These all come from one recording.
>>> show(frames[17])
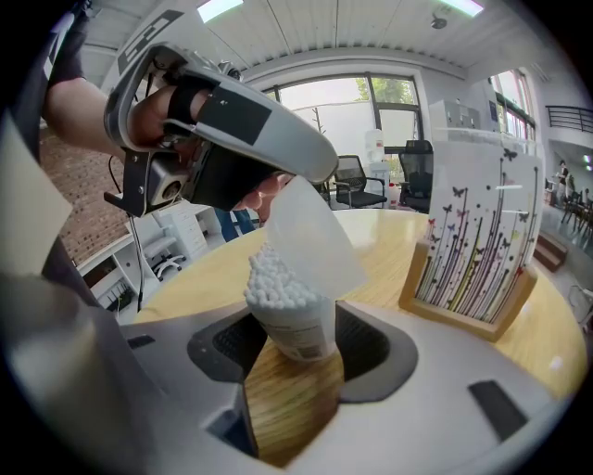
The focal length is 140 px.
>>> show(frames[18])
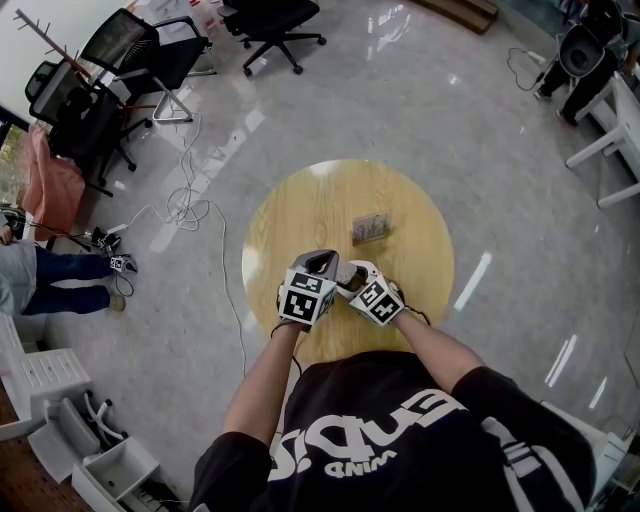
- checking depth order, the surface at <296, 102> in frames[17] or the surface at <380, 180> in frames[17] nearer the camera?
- the surface at <380, 180> in frames[17]
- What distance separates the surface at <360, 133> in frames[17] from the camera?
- about 6.9 ft
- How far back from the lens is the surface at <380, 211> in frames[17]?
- about 1.0 ft
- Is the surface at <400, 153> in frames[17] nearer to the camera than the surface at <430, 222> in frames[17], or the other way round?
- the surface at <430, 222> in frames[17]
